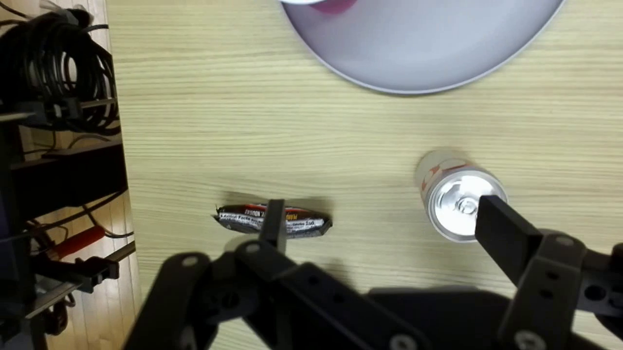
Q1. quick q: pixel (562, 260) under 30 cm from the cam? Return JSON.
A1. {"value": true}

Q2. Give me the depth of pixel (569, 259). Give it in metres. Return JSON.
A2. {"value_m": 0.103}

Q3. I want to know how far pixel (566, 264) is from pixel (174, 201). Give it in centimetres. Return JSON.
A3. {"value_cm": 39.1}

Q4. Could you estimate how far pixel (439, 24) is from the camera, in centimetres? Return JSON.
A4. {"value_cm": 32.6}

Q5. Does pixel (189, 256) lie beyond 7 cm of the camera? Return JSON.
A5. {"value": true}

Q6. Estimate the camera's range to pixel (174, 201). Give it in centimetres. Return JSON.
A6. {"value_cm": 41.4}

